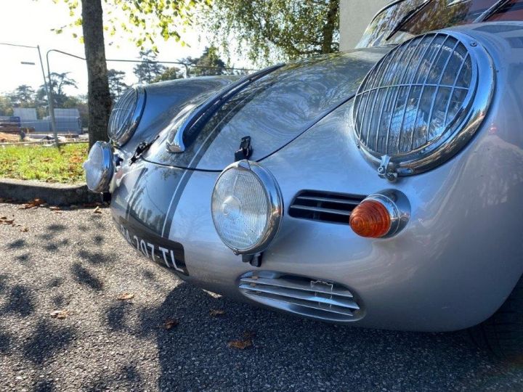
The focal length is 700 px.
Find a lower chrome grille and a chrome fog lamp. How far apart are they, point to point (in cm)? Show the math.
Lower chrome grille: at (300, 295), depth ≈ 108.1 cm
Chrome fog lamp: at (246, 207), depth ≈ 104.9 cm
Offset in the image plane ≈ 16.0 cm
Depth offset = 108.1 - 104.9 = 3.2 cm
Total distance = √(offset in the image plane² + depth offset²) = √(16.0² + 3.2²) = 16.3 cm
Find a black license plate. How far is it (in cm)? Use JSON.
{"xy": [155, 247], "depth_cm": 120.3}
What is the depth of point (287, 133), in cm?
119.3
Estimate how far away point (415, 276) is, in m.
0.979
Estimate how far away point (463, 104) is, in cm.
95.5
